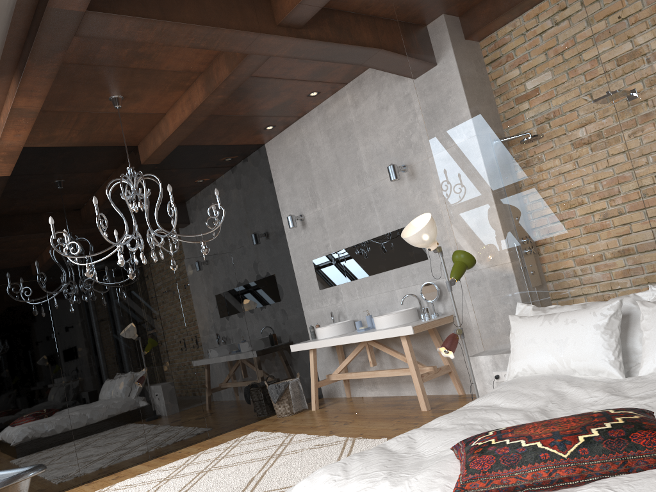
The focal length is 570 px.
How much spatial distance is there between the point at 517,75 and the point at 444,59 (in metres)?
0.66

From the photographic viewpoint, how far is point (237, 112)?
20.2ft

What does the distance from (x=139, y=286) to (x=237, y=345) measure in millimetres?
1327

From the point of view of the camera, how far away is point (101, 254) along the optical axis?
5943mm

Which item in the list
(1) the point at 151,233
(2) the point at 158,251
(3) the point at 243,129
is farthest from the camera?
(3) the point at 243,129

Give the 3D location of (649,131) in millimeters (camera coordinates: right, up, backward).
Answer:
(1831, 652, -3238)

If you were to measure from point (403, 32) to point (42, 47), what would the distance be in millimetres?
2645

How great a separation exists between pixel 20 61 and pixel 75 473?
12.3 feet

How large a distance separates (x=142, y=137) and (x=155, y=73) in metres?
1.50

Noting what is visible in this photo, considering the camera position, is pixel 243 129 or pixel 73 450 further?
pixel 243 129

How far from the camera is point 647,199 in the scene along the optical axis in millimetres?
3289

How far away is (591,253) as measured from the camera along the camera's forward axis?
3586mm

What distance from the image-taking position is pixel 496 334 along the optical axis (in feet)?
13.9

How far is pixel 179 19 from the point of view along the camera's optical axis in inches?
143

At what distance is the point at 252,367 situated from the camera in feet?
21.9

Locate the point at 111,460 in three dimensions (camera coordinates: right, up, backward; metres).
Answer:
(-2.12, -2.10, -5.55)

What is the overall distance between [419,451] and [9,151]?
4.41m

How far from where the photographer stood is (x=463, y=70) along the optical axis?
4.17 metres

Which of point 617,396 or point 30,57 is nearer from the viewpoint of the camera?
point 617,396

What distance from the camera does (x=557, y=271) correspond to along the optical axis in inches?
149

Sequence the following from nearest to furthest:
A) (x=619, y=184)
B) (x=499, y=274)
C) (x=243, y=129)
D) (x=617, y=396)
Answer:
(x=617, y=396) < (x=619, y=184) < (x=499, y=274) < (x=243, y=129)

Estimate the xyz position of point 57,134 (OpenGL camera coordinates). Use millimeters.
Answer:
(-2669, 1105, -5616)
